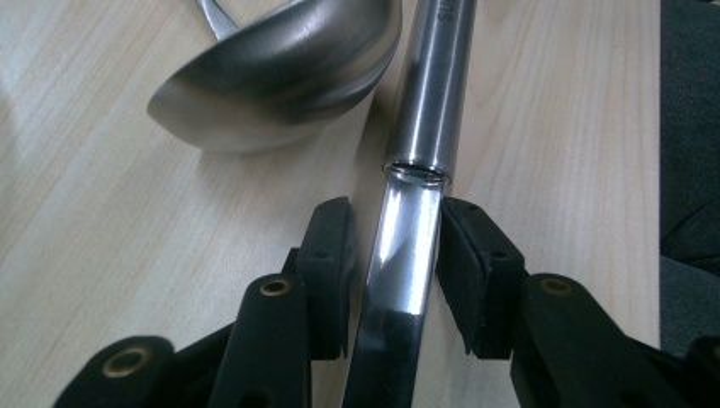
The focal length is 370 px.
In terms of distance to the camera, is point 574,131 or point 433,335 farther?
point 574,131

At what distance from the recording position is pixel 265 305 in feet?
0.21

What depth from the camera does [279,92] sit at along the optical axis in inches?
2.97

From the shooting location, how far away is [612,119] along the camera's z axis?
0.14 meters

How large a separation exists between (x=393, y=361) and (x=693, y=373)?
5.0cm

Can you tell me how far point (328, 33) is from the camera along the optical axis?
0.07 metres

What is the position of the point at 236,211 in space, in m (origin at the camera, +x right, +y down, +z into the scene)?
(-0.037, 0.002, 0.112)

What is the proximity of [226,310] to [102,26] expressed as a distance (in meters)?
0.11

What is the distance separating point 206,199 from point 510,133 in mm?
106

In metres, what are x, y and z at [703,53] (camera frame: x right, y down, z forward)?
(0.250, -0.109, 0.265)

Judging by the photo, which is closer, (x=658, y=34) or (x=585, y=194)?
(x=585, y=194)

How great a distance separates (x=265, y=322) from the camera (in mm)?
60

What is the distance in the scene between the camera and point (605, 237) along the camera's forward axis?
0.12 meters

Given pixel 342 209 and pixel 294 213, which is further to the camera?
pixel 294 213

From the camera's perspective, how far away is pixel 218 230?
4.30 inches

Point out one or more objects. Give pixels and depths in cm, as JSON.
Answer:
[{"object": "steel utensil handle", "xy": [430, 94], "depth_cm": 9.1}]

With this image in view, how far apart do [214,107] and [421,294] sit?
0.196 feet

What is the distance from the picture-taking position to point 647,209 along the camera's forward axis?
0.13 metres
